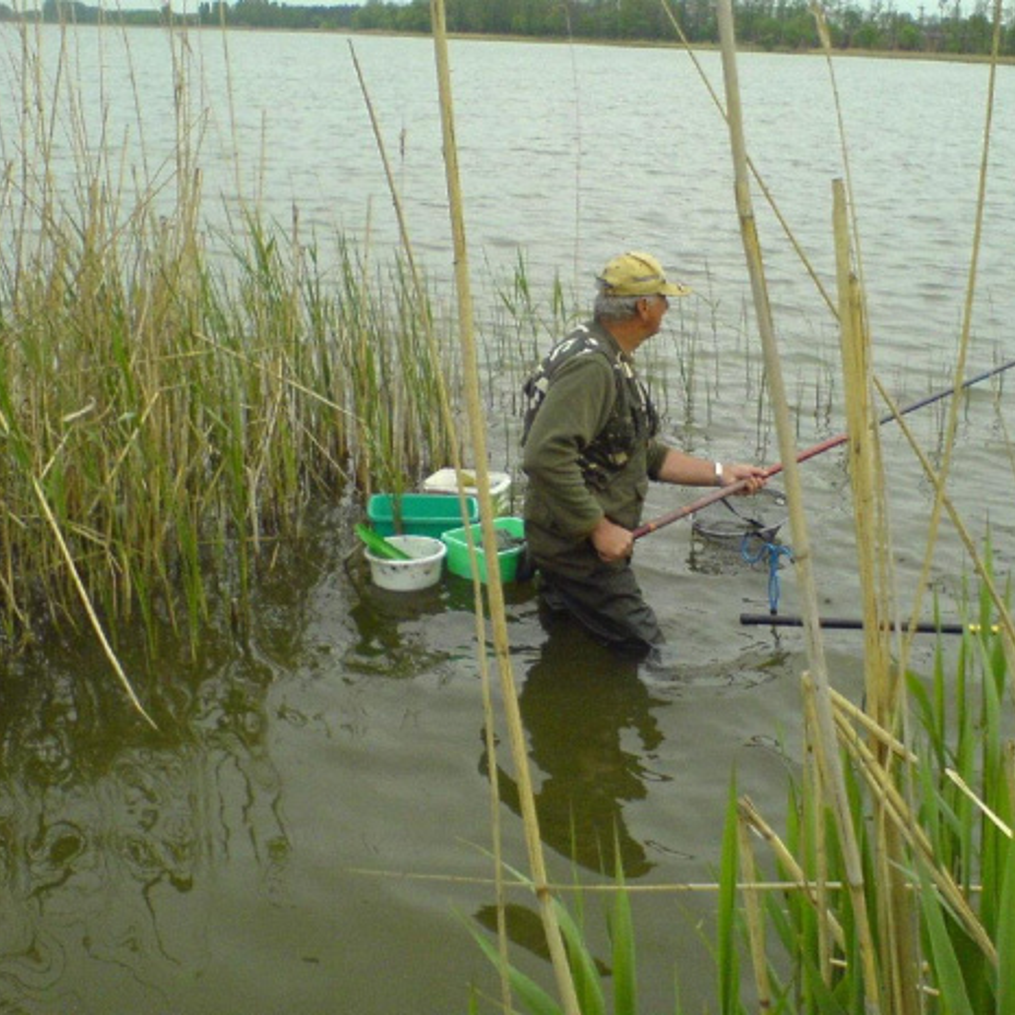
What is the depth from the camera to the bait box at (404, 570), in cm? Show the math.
Edges: (362, 553), (446, 553)
Physical size across the line of sight ≈ 31.6 cm
Apparent size = 446 - 362 = 84 px
Focal length ≈ 1370 px
Depth = focal length * physical size / apparent size = 1370 * 31.6 / 84 = 515.4 cm
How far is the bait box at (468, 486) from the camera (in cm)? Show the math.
Edges: (422, 481), (509, 506)
Physical size across the line of sight ≈ 37.8 cm
Apparent size = sqrt((509 - 422)^2 + (506 - 481)^2) = 91 px
Depth = focal length * physical size / apparent size = 1370 * 37.8 / 91 = 569.1 cm
